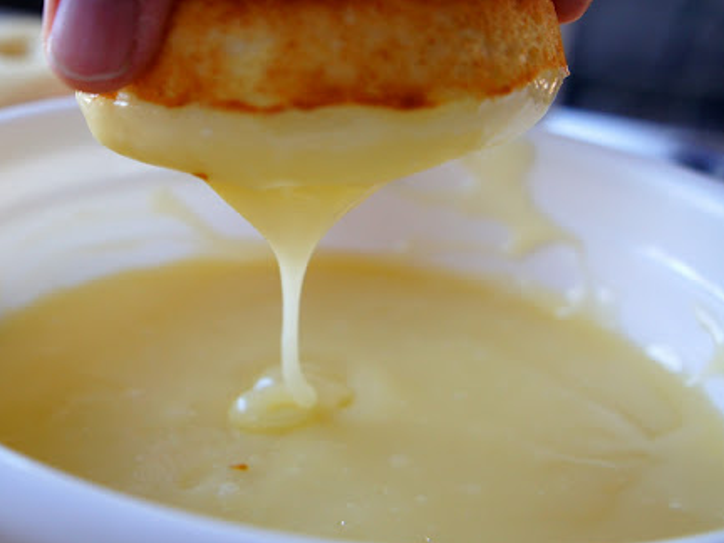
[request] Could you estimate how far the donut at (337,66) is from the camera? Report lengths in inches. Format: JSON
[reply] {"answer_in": 8.8}
